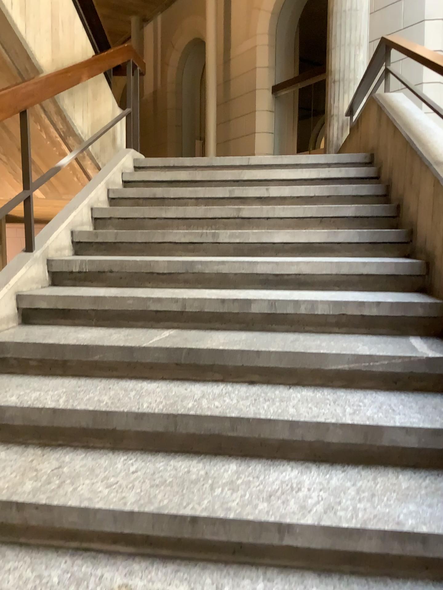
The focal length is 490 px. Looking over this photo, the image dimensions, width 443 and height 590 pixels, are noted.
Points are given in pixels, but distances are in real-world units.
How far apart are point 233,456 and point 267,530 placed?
352mm

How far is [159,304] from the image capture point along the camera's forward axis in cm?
231

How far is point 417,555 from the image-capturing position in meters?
1.23

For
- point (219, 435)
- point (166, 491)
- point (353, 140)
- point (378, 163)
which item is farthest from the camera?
point (353, 140)

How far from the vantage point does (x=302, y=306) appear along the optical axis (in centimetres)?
224

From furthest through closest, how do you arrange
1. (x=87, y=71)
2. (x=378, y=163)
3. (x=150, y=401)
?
(x=378, y=163) → (x=87, y=71) → (x=150, y=401)

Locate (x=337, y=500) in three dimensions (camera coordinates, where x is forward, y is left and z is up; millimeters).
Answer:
(1360, -323, -588)

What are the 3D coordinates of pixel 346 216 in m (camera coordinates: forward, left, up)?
(3.14, -0.80, 0.46)

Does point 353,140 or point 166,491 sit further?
point 353,140

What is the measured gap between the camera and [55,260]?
271cm

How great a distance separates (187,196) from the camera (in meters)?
3.58

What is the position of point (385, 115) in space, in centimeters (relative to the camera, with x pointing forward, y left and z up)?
(339, -114, 120)

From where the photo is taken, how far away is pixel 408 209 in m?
2.80

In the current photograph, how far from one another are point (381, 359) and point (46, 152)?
2842mm

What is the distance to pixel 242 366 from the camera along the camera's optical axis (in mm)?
1954

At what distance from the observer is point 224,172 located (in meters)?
3.86

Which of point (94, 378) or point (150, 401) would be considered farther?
point (94, 378)

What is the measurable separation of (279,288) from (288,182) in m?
1.50

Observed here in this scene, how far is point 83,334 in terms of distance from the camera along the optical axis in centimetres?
208

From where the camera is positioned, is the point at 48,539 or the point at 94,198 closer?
the point at 48,539

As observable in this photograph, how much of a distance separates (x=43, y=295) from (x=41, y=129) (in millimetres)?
1631

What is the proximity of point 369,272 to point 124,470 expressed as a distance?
1.52m

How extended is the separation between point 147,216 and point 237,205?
0.63 meters
